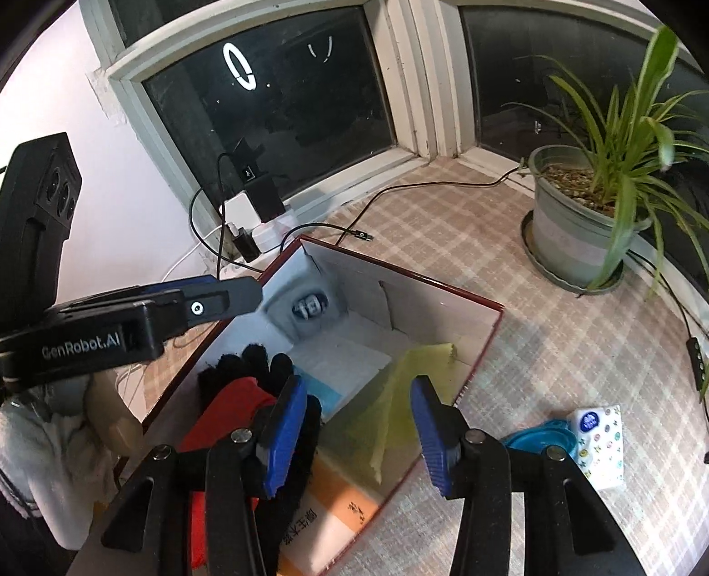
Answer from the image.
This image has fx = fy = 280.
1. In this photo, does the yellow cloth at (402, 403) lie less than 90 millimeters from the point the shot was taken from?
Nope.
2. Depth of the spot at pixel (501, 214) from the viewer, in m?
0.355 meters, roughly.
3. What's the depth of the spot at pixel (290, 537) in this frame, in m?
Maybe 0.137 meters.
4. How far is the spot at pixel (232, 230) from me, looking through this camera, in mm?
Maybe 353 millimeters.
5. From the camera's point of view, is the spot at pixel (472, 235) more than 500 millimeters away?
Nope.
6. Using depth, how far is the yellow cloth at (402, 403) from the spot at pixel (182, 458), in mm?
They're about 167 millimeters apart.
